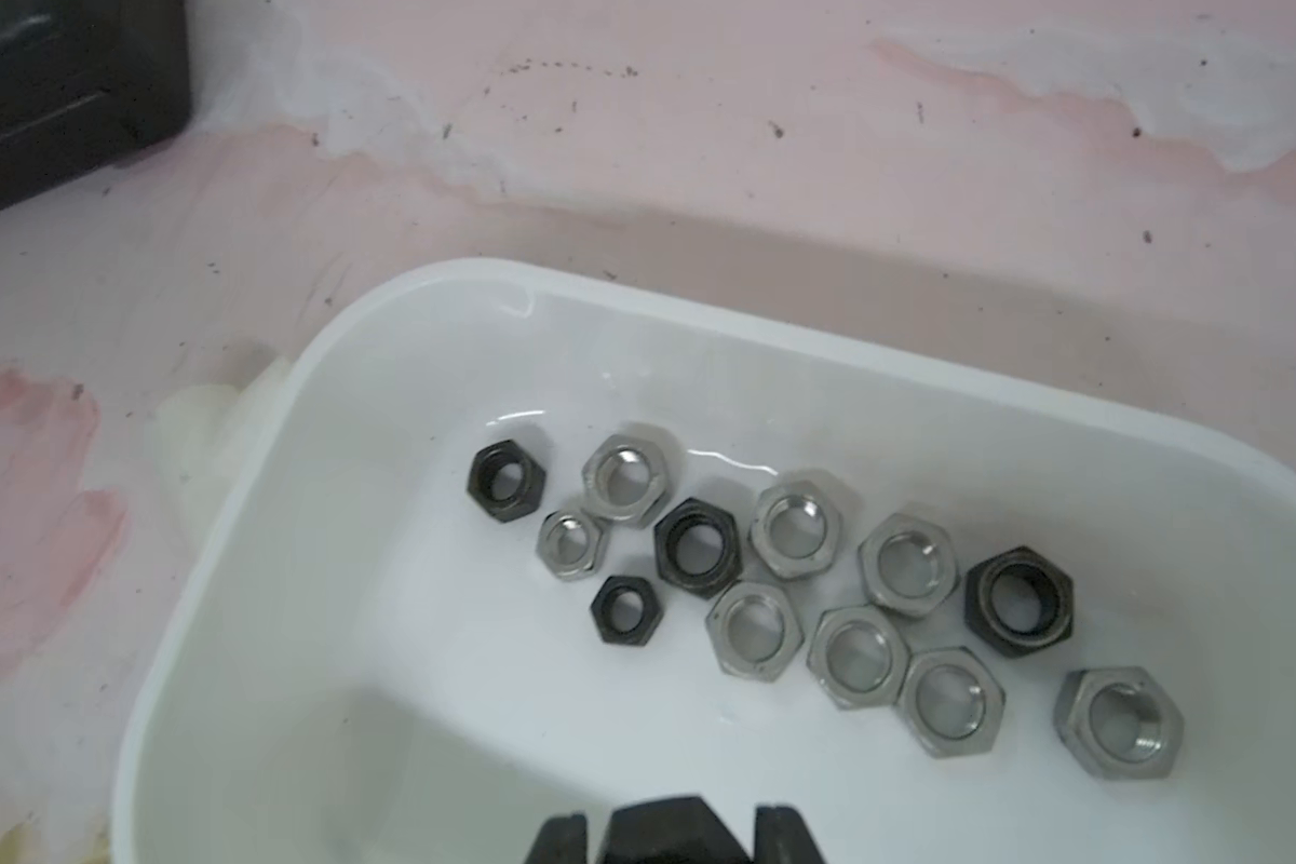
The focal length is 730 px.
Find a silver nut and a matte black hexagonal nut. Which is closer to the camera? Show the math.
Silver nut: at (1115, 713), depth ≈ 18.1 cm
Matte black hexagonal nut: at (510, 493), depth ≈ 22.6 cm
Depths: 18.1 < 22.6
Closer to the camera: silver nut
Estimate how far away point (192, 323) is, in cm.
27.3
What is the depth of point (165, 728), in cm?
17.1
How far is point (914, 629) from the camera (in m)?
0.20
